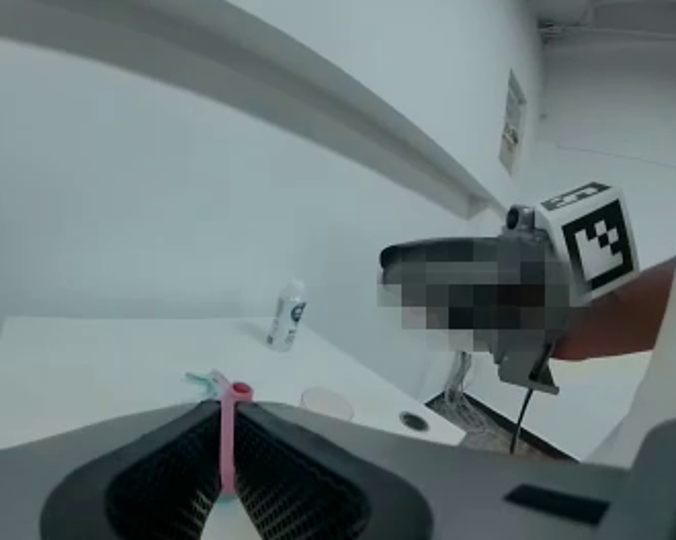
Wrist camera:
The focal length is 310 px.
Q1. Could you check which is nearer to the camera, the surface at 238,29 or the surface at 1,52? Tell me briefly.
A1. That's the surface at 1,52.

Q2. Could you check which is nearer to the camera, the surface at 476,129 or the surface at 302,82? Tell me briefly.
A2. That's the surface at 302,82.

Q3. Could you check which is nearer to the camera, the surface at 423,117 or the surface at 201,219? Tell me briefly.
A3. That's the surface at 201,219.

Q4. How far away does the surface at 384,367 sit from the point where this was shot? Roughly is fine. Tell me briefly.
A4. Estimated at 170 cm.

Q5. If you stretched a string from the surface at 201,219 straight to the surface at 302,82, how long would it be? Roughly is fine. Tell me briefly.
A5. Best guess: 50 cm.

